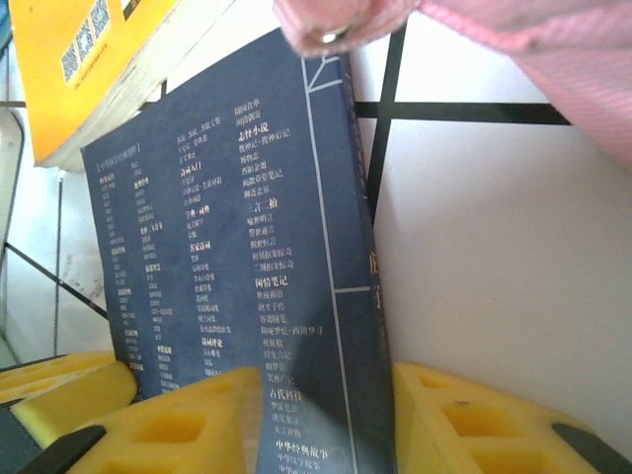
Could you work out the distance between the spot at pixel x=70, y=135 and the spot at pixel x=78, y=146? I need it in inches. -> 0.3
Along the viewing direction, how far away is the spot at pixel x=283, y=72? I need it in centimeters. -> 9.9
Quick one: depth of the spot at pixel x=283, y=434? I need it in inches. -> 4.2
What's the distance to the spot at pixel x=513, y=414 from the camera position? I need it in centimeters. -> 6.8
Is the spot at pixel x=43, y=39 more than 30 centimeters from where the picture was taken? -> no
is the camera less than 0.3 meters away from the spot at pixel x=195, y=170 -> yes
